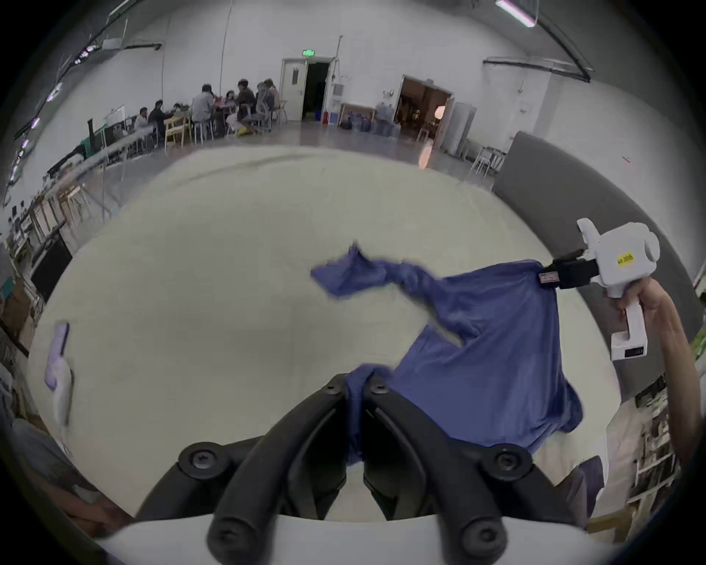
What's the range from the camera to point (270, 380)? Around 24.5 centimetres.
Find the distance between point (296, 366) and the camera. Roughly 26.6 centimetres.
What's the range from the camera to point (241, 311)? Close to 30.2 centimetres.
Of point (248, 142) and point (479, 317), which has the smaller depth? Point (479, 317) is closer.
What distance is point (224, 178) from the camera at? 60.2 centimetres from the camera.
